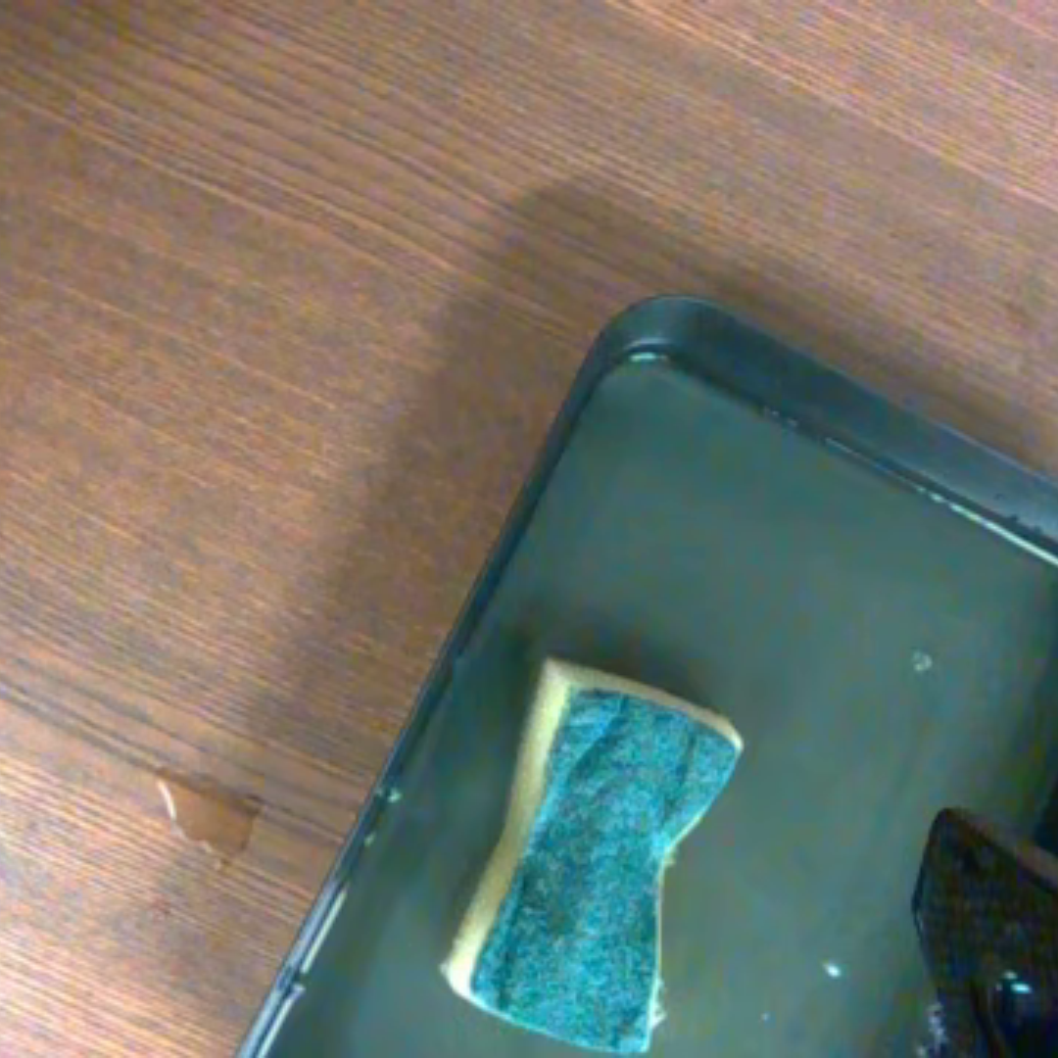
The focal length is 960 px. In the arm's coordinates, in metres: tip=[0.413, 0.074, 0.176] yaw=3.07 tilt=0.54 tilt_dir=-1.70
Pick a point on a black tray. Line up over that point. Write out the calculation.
Black tray: at (777, 548)
Going straight down, the gripper lands at: (428, 700)
Gap right in the image ≈ 0.103 m
Gap up in the image ≈ 0.044 m
Image right, in the arm's axes = (cos(yaw), sin(yaw)) = (cos(3.07), sin(3.07)) = (-0.997, 0.072)
Image up, in the arm's axes = (-sin(yaw), cos(yaw)) = (-0.072, -0.997)
Move = gap right × image right + gap up × image up = 0.103 × (-0.997, 0.072) + 0.044 × (-0.072, -0.997) = (-0.106, -0.036) m
Goal = tip + move = (0.413, 0.074) + (-0.106, -0.036) = (0.307, 0.038) m
Length of the move = √((-0.106)² + (-0.036)²) = 0.112 m
Lined up to begin with (within 0.02 m)? 0.112 ≥ 0.02, so no
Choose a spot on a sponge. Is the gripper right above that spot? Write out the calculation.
Sponge: at (624, 753)
Going straight down, the gripper lands at: (428, 700)
Gap right in the image ≈ 0.051 m
Gap up in the image ≈ -0.011 m
Image right, in the arm's axes = (cos(yaw), sin(yaw)) = (cos(3.07), sin(3.07)) = (-0.997, 0.072)
Image up, in the arm's axes = (-sin(yaw), cos(yaw)) = (-0.072, -0.997)
Move = gap right × image right + gap up × image up = 0.051 × (-0.997, 0.072) + (-0.011) × (-0.072, -0.997) = (-0.050, 0.015) m
Goal = tip + move = (0.413, 0.074) + (-0.050, 0.015) = (0.363, 0.089) m
Length of the move = √((-0.050)² + 0.015²) = 0.052 m
Lined up (within 0.02 m)? 0.052 ≥ 0.02, so no
